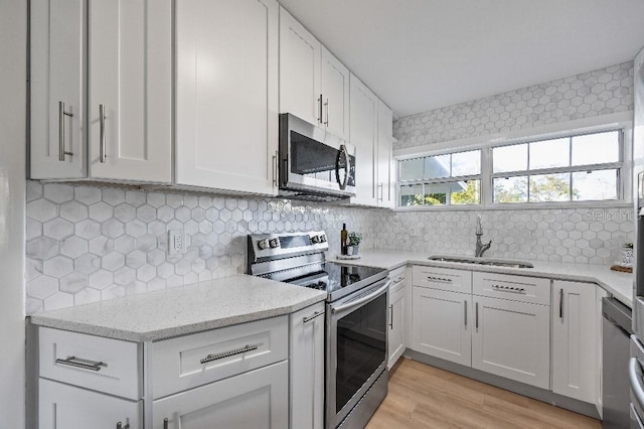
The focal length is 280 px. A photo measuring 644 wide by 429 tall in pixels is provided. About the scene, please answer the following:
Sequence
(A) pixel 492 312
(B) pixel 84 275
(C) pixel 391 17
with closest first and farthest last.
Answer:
(B) pixel 84 275
(C) pixel 391 17
(A) pixel 492 312

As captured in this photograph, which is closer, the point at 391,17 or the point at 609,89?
the point at 391,17

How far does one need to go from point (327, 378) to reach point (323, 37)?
2036mm

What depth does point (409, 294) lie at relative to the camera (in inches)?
98.3

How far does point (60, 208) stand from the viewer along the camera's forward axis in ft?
3.50

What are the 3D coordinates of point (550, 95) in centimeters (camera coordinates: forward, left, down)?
(240, -199, -104)

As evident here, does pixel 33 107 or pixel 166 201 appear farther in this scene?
pixel 166 201

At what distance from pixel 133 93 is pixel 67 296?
0.82 m

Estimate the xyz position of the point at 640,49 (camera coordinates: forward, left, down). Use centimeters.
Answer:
(194, -224, -116)

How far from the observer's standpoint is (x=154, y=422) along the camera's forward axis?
0.84 meters

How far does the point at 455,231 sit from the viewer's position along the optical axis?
9.30ft

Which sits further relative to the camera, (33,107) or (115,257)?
(115,257)

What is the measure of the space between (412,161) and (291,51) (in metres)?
2.10

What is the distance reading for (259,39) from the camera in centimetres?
142

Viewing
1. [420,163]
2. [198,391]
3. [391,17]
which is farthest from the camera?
[420,163]

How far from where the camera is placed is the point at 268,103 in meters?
1.47

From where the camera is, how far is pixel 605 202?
218cm

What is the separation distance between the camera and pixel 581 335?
71.0 inches

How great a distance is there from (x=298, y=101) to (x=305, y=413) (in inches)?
64.1

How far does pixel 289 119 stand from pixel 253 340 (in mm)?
1116

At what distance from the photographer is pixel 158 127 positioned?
103 cm

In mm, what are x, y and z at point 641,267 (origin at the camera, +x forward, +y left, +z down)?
(1036, -1199, 198)

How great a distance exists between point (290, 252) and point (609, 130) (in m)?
2.73
